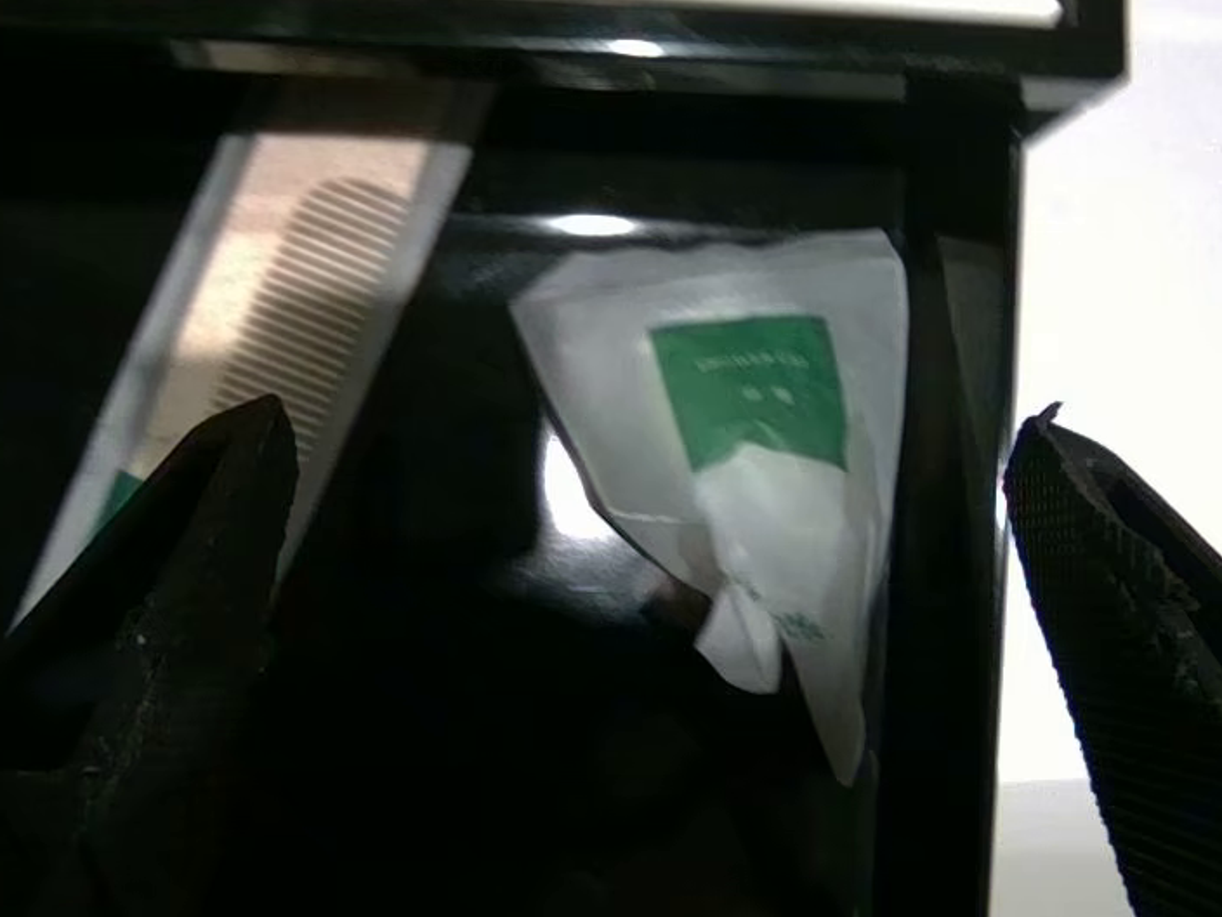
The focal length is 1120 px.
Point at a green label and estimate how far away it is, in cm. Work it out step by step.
Position in the image: (748, 433)
Edges: (669, 398), (843, 391)
Apparent size = √((843 − 669)² + (398 − 391)²) = 174 px
Physical size ≈ 2.9 cm
Depth = focal length × physical size ÷ apparent size = 1120 × 2.9 ÷ 174 = 18.7 cm
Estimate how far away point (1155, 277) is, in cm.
37.1
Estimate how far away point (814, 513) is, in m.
0.18
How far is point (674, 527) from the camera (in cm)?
18.9
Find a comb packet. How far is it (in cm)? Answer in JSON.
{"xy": [301, 278], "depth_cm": 19.2}
